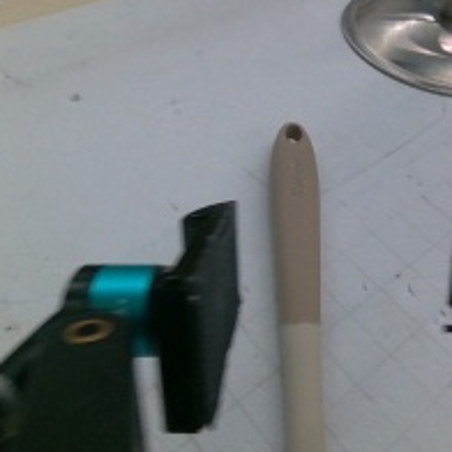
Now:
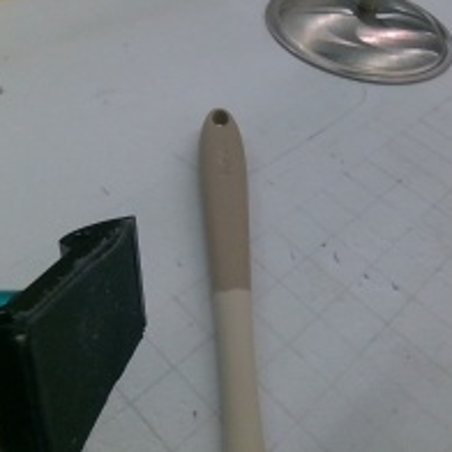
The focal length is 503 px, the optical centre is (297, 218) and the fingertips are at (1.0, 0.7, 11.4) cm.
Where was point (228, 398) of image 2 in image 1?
[292, 440]
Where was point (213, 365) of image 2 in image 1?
[278, 402]
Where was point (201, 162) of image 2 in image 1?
[272, 179]
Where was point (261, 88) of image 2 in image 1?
[336, 101]
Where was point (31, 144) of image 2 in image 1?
[104, 154]
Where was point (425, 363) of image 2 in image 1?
out of view
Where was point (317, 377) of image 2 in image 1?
[387, 424]
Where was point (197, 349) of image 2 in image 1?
[262, 383]
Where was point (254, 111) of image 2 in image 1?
[328, 126]
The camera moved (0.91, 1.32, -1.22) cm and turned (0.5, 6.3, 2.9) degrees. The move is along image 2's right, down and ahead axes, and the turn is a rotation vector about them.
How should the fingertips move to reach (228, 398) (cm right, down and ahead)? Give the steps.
Same point in image 1: (292, 440)
Lens distortion: small
Without the rotation = (292, 440) rotated by (-0.5, -6.3, -2.9) degrees = (248, 448)
Shift in y = 448 − 398 = 50 px
Pixels from centre = 448 − 218 = 230 px
Depth = (focal length × move down − pixels from centre × move ahead) ÷ shift = (503 × 1.32 − 230 × (-1.22)) ÷ 50 = (663.96 − (-280.6)) ÷ 50 = 944.56 ÷ 50 = 18.9 cm
Right of the camera = (x − centre x) × depth ÷ focal length = (228 − 297) × 18.9 ÷ 503 = -2.6 cm
Down from the camera = (y − centre y) × depth ÷ focal length = (398 − 218) × 18.9 ÷ 503 = 6.8 cm
From the fingertips = (right, down, depth) − fingertips = (-2.6, 6.8, 18.9) − (1.0, 0.7, 11.4) = (-3.6, 6.1, 7.5) cm
Between the fingers? no
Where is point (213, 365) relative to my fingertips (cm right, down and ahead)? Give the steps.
Same point in image 1: (278, 402)
Lens distortion: small
Without the rotation = (278, 402) rotated by (-0.5, -6.3, -2.9) degrees = (232, 411)
Shift in y = 411 − 365 = 46 px
Pixels from centre = 411 − 218 = 193 px
Depth = (focal length × move down − pixels from centre × move ahead) ÷ shift = (503 × 1.32 − 193 × (-1.22)) ÷ 46 = (663.96 − (-235.46)) ÷ 46 = 899.42 ÷ 46 = 19.6 cm
Right of the camera = (x − centre x) × depth ÷ focal length = (213 − 297) × 19.6 ÷ 503 = -3.3 cm
Down from the camera = (y − centre y) × depth ÷ focal length = (365 − 218) × 19.6 ÷ 503 = 5.7 cm
From the fingertips = (right, down, depth) − fingertips = (-3.3, 5.7, 19.6) − (1.0, 0.7, 11.4) = (-4.3, 5.0, 8.2) cm
Between the fingers? no
